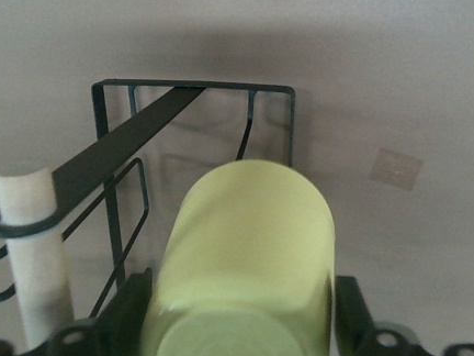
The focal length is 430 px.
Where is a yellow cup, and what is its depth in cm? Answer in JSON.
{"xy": [235, 330], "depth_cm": 12.2}
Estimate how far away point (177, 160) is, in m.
0.30
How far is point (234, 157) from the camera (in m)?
0.29
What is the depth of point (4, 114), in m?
0.30
